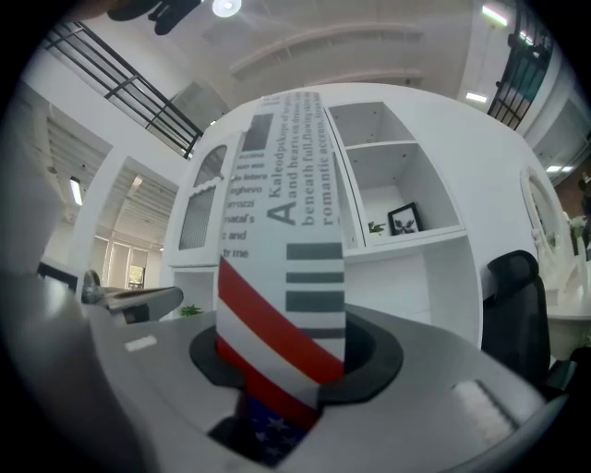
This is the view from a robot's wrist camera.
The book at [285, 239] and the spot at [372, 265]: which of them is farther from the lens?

spot at [372, 265]

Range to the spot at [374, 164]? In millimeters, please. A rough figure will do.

439

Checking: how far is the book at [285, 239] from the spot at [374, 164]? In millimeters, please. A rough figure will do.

533

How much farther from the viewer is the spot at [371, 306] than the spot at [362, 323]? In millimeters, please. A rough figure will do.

377

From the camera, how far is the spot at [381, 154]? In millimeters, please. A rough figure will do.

392

